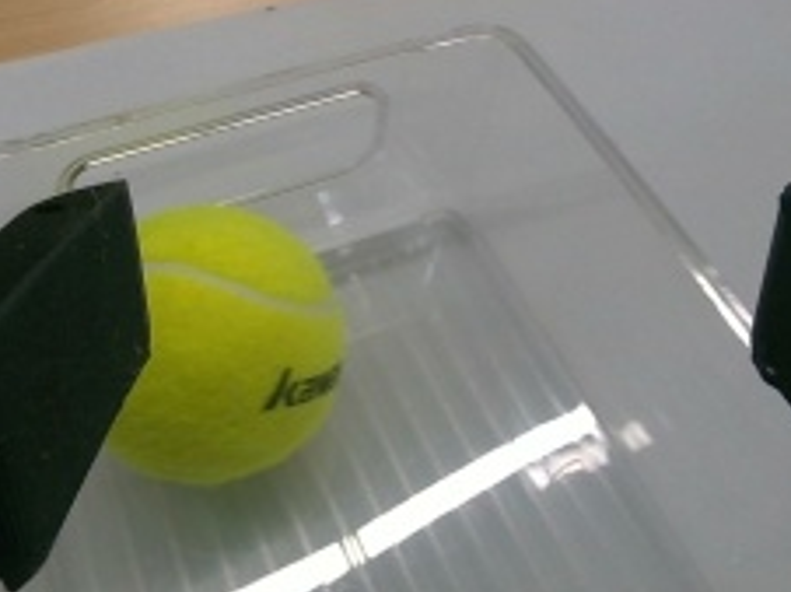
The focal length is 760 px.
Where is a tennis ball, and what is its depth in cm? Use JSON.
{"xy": [229, 397], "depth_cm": 15.8}
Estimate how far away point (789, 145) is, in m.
0.296
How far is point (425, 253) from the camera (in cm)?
24.4
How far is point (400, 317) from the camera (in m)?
0.230
